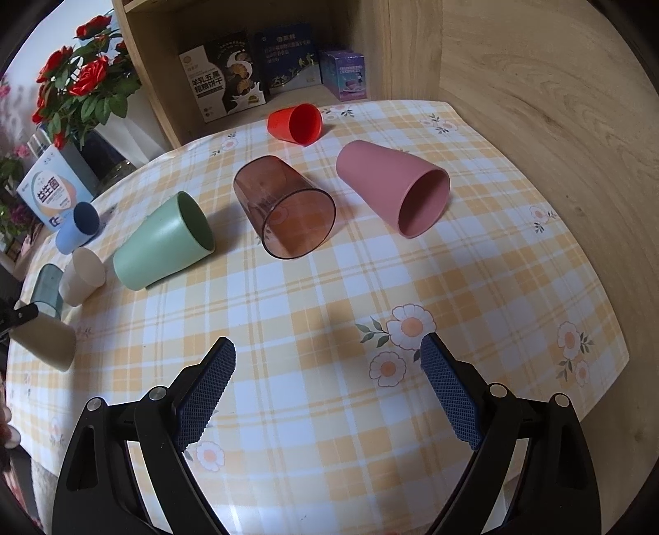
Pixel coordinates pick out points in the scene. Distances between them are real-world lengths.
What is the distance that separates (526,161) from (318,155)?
317 millimetres

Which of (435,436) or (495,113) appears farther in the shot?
(495,113)

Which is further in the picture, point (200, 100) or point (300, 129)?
point (200, 100)

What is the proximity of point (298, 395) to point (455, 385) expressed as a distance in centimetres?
12.7

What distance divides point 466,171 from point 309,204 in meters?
0.230

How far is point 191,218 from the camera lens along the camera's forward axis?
234 millimetres

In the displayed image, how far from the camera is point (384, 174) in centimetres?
20.1

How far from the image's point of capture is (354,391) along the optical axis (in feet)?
0.554

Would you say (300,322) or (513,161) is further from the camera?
(513,161)

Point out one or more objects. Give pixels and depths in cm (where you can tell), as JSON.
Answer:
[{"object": "beige cup", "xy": [43, 344]}, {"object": "checked tablecloth", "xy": [330, 329], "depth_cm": 19.6}]

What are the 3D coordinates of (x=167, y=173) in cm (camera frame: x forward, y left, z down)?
(37.5, 28.7, -18.3)

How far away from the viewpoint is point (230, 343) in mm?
106

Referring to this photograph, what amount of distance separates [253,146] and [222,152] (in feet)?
0.192

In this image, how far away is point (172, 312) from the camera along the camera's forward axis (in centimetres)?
22.1

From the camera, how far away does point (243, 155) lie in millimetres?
357

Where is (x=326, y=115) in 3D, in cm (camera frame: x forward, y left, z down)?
(40.1, -0.3, -28.8)

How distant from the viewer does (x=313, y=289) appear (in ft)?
0.714

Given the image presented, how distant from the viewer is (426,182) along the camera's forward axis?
0.742ft
